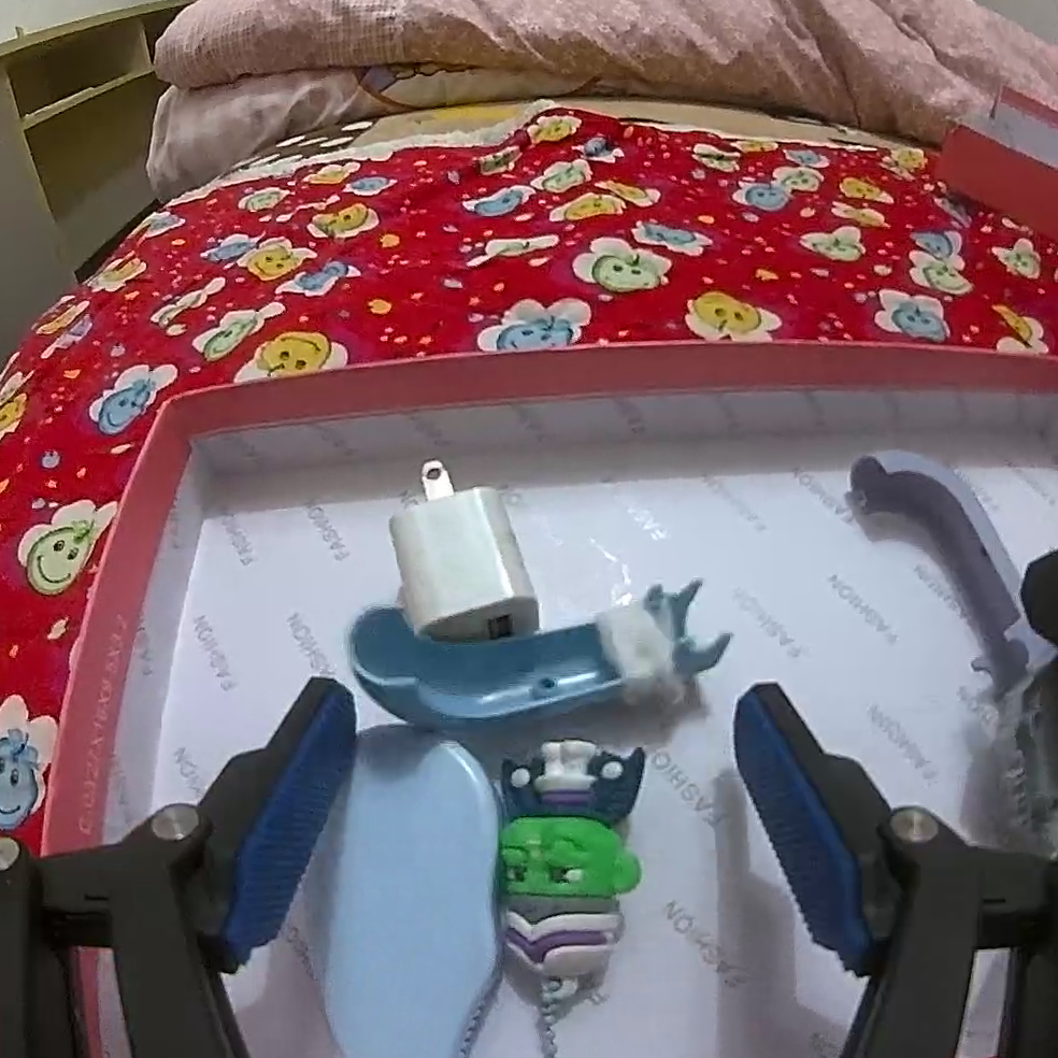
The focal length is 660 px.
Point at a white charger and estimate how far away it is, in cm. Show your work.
Location: (462, 565)
Edge pixels: (397, 560), (517, 542)
Span in pixels = sqrt((517 - 397)^2 + (560 - 542)^2) = 121 px
True span: about 2.5 cm
Distance = focal length * true span / span in pixels = 660 * 2.5 / 121 = 13.6 cm
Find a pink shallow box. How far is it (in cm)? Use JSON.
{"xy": [118, 602], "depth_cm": 12.8}
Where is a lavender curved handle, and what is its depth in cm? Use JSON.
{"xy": [946, 527], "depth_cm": 15.2}
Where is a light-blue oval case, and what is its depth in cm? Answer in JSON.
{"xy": [414, 914], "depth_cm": 10.1}
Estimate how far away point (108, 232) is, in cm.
143.6
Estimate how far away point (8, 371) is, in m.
0.270
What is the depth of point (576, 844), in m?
0.104
